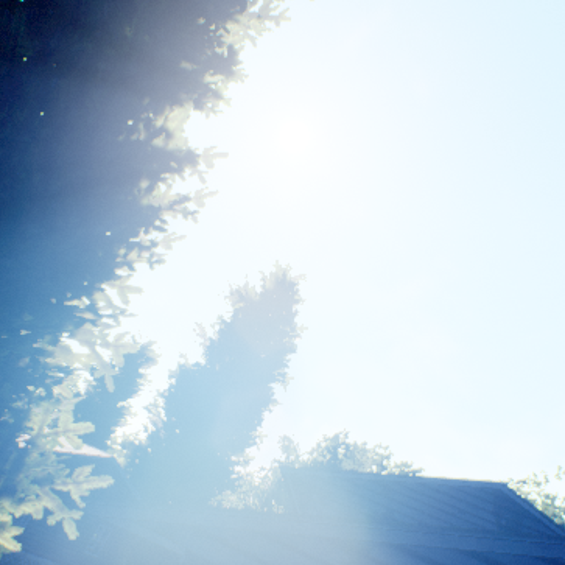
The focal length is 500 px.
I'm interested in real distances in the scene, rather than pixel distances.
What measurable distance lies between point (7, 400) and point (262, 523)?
3.24 m

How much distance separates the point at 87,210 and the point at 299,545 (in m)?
5.09

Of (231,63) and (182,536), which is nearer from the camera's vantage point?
(182,536)

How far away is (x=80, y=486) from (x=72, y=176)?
4.09 metres

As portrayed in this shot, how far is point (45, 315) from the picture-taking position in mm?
6965

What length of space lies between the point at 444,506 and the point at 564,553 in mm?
10896

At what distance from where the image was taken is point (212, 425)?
3130cm

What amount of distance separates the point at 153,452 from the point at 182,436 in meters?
2.72

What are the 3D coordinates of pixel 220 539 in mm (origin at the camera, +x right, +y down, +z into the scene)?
(-779, 3207, 5702)

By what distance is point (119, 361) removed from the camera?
28.5ft

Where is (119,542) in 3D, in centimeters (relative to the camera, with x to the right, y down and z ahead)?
(-906, 1441, 2509)

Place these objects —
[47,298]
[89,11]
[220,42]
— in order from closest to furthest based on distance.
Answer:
[47,298] → [89,11] → [220,42]

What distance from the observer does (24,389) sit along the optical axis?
21.6 feet

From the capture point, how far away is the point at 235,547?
5.63 meters

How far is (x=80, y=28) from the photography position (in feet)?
23.3

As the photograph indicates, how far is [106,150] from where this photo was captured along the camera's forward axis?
21.3 feet

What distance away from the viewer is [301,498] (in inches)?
721

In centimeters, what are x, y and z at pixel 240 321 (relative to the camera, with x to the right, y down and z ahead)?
(-300, 300, 3467)

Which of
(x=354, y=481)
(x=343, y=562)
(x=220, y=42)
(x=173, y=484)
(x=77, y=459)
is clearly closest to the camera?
(x=343, y=562)

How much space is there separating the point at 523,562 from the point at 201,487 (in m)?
26.8

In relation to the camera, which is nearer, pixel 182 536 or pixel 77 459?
pixel 182 536

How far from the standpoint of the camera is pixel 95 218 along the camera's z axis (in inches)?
265
